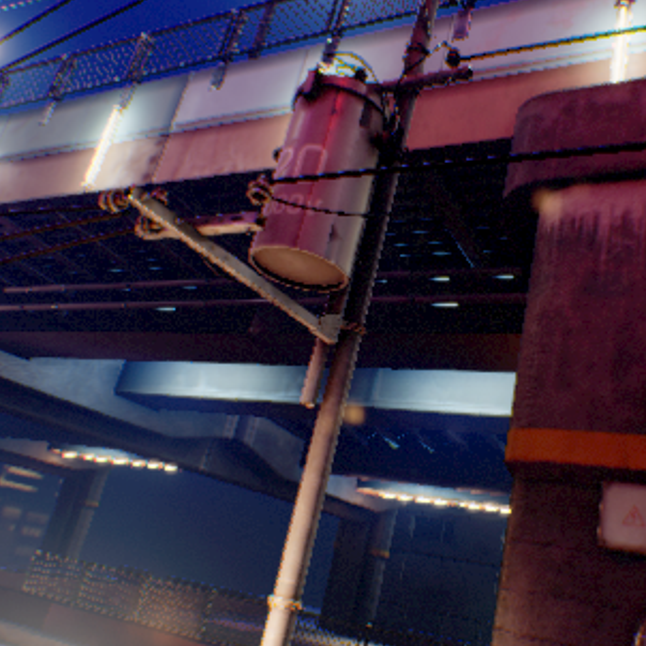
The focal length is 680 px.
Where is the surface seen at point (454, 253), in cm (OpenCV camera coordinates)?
(258, -135, 1298)

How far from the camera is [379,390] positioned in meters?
19.4

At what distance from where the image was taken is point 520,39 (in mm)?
9675

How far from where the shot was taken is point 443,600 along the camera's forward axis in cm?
4816

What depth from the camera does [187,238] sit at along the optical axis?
4609 mm

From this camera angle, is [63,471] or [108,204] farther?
[63,471]

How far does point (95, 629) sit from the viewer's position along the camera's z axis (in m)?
21.1

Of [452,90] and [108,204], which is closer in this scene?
[108,204]

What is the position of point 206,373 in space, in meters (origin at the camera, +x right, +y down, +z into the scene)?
(-3.65, 1.63, 23.39)

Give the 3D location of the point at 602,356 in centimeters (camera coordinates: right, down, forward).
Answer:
(277, 32, 642)

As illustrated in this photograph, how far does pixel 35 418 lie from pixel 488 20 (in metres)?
20.6

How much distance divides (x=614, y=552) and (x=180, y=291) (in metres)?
13.0

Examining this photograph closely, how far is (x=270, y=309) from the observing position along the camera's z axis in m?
15.2

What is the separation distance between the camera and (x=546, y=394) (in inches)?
260

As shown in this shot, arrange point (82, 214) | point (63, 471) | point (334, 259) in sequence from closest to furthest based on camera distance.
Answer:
1. point (334, 259)
2. point (82, 214)
3. point (63, 471)

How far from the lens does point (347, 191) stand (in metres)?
5.45

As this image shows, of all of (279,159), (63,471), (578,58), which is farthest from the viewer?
(63,471)

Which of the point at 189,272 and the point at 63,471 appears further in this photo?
the point at 63,471

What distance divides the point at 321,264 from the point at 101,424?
75.7 ft

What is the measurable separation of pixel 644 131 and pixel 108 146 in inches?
422

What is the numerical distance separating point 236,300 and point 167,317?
2.36 meters

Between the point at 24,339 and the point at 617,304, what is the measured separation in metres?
18.0

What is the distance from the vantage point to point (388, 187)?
21.5ft
